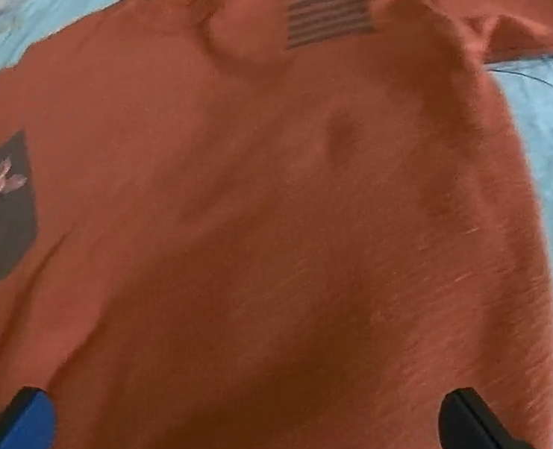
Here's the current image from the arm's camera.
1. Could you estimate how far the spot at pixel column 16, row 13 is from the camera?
24 in
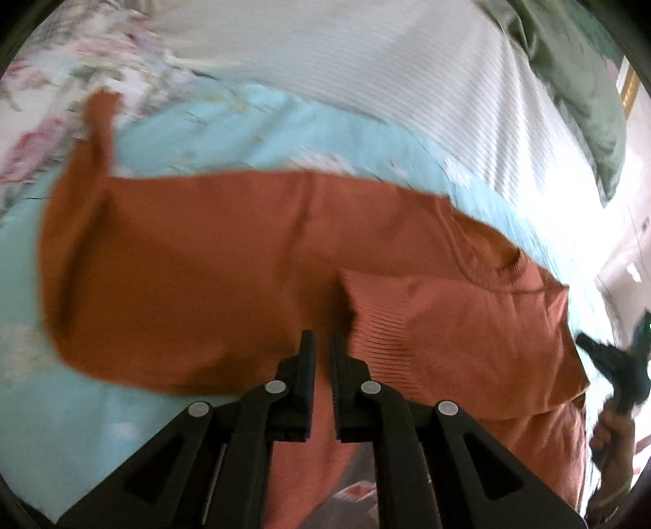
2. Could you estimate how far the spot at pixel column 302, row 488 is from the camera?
4 in
